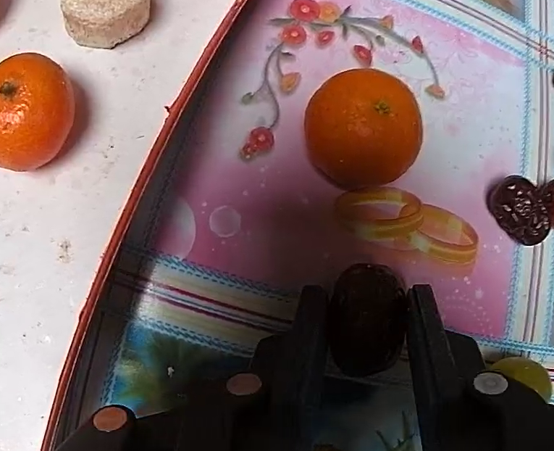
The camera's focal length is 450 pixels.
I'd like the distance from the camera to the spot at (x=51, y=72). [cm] 11.1 cm.
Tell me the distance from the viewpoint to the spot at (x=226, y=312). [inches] 5.2 in.
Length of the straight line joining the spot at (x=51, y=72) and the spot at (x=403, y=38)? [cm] 13.1 cm.
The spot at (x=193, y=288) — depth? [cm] 13.3 cm.
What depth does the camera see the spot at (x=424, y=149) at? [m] 0.154 m.
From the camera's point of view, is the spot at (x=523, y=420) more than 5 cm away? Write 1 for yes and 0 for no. 1
